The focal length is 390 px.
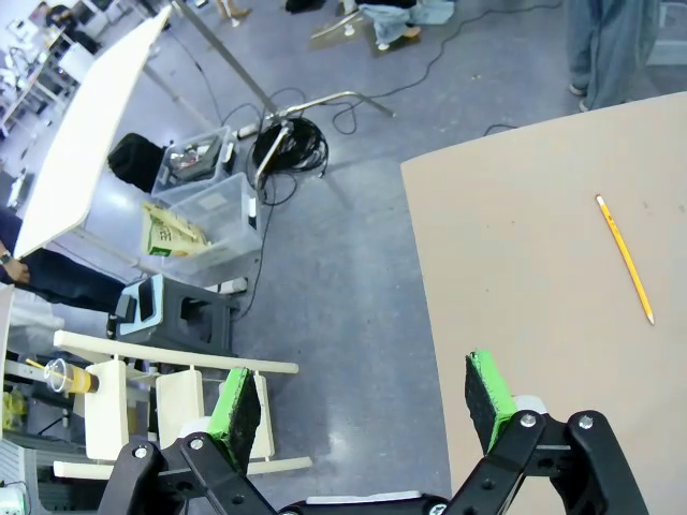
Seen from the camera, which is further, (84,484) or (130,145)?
(130,145)

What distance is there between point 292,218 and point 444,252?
4.582 feet

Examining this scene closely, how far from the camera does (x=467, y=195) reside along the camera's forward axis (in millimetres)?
508

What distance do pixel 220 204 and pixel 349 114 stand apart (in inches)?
32.19

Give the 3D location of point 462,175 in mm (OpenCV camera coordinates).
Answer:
(168, -123, 522)

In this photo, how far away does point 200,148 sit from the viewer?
2.109 metres

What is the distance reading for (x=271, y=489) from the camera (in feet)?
4.730

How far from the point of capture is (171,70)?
10.416 feet

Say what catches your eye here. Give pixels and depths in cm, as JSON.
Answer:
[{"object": "floor", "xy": [323, 246], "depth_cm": 169.8}]

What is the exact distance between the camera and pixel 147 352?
107.5 centimetres

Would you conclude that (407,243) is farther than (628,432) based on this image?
Yes

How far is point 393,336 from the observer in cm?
143.9

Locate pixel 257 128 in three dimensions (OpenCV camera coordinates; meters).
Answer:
(-0.506, -0.794, 2.171)

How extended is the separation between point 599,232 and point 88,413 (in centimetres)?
137.7

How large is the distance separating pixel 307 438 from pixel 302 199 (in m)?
1.084

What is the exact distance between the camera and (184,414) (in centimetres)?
118.6

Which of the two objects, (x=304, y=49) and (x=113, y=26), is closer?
(x=304, y=49)

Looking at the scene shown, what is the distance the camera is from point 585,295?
0.399m
